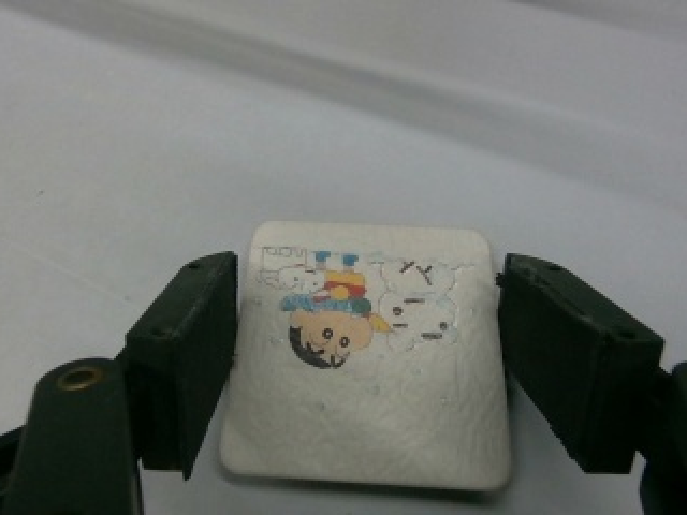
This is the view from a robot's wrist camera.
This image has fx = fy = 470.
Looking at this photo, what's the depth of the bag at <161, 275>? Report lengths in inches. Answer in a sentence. I can't tell, because I don't see any bag.
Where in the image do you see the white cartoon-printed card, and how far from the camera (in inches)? <372, 376>, 3.5 inches
